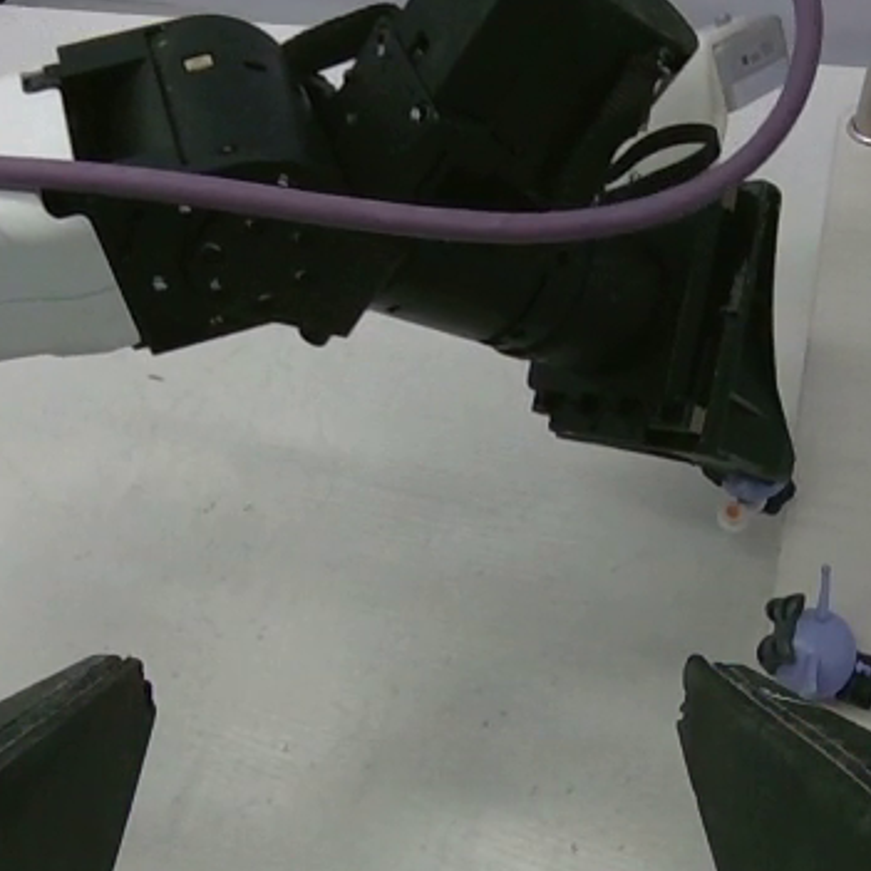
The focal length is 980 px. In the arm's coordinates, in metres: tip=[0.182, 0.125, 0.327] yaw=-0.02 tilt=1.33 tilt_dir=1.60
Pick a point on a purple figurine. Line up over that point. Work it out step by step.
Purple figurine: pixel (812, 656)
Spot straight below the gripper: (536, 859)
Error right in the picture ≈ 0.113 m
Error up in the picture ≈ 0.060 m
Picture right, in the arm's axes = (cos(yaw), sin(yaw)) = (cos(-0.02), sin(-0.02)) = (1.000, -0.020)
Picture up, in the arm's axes = (-sin(yaw), cos(yaw)) = (0.020, 1.000)
Move = error right · picture right + error up · picture up = 0.113 · (1.000, -0.020) + 0.060 · (0.020, 1.000) = (0.114, 0.058) m
New position = tip + move = (0.182, 0.125) + (0.114, 0.058) = (0.296, 0.183) m
Distance to move = √(0.114² + 0.058²) = 0.128 m
Lined up before moving (within 0.02 m)? 0.128 ≥ 0.02, so no
